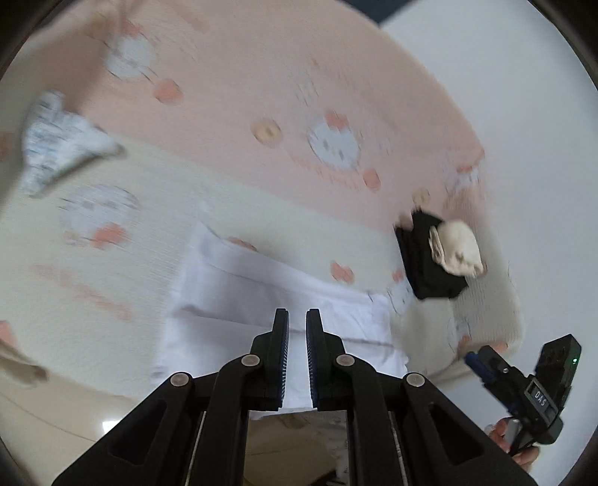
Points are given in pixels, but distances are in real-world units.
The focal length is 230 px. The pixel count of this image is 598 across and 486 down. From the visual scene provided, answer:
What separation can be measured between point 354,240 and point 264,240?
210mm

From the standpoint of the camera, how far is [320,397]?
64 millimetres

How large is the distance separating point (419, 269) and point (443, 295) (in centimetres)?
12.3

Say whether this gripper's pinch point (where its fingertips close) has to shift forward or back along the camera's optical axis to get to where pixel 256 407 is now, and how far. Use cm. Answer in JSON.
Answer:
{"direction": "back", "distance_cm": 6.7}

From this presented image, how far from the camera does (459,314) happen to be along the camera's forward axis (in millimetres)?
573

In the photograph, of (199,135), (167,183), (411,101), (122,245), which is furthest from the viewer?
(411,101)

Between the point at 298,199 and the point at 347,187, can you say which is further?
the point at 347,187

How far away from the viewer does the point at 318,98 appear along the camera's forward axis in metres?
0.46

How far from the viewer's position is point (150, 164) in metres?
0.31

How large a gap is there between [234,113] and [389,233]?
0.48 meters

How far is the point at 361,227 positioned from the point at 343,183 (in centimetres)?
13.0

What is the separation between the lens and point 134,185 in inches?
10.88

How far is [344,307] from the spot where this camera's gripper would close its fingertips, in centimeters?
25.9

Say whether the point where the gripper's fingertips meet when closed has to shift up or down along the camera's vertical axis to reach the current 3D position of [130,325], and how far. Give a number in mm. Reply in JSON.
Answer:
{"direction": "down", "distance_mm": 47}

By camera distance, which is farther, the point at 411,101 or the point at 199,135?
the point at 411,101

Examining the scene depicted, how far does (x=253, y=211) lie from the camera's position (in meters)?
0.37

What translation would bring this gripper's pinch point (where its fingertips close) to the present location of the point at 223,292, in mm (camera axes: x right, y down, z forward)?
(-95, 16, 154)

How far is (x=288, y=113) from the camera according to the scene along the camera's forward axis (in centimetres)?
46.3

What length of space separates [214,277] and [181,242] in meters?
0.07

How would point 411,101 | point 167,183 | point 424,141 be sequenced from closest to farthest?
point 167,183 → point 411,101 → point 424,141

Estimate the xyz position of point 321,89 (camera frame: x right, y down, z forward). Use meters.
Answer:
(0.058, -0.389, 0.443)

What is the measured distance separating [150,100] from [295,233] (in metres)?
0.46

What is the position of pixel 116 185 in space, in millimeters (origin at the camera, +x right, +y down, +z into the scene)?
(-276, -103, 257)

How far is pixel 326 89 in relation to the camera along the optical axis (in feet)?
1.46

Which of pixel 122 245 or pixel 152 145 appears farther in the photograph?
pixel 152 145

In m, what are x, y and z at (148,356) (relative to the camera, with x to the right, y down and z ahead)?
(-0.168, 0.115, 0.200)

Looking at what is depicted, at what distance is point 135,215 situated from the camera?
0.26 m
